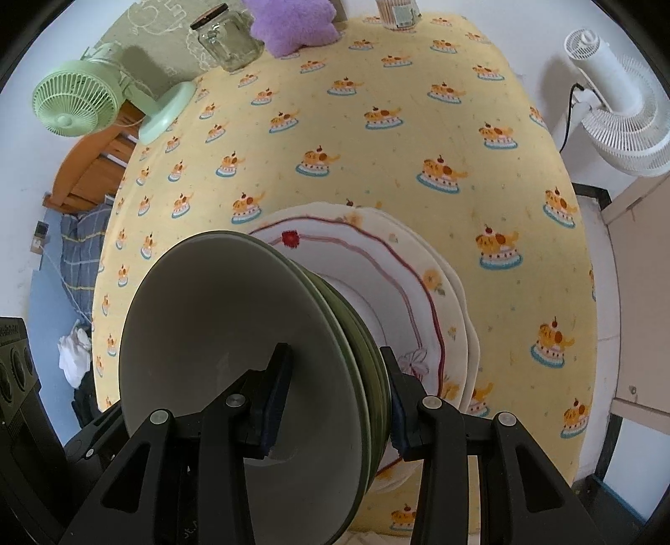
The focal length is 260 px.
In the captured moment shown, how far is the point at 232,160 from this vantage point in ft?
0.86

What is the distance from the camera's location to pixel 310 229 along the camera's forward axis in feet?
0.52

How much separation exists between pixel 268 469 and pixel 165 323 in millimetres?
95

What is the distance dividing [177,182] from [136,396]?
12.13 inches

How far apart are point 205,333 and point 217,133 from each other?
30.4 cm

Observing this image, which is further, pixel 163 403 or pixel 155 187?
pixel 155 187

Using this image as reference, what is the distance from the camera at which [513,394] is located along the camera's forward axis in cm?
14.5

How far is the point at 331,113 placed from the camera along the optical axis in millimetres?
232

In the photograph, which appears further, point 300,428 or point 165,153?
point 165,153

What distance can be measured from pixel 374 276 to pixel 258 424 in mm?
103

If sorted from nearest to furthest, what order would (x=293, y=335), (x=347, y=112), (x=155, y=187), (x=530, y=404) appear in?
(x=293, y=335), (x=530, y=404), (x=347, y=112), (x=155, y=187)

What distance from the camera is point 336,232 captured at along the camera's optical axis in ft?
0.50

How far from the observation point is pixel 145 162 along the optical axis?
1.152 feet

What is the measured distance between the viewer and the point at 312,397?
11.0 centimetres

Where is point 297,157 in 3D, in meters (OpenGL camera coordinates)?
(-0.035, 0.131, -0.234)

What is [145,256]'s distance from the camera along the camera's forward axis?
0.955 feet

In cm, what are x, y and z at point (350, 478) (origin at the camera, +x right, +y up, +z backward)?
(0.5, -5.6, -6.1)
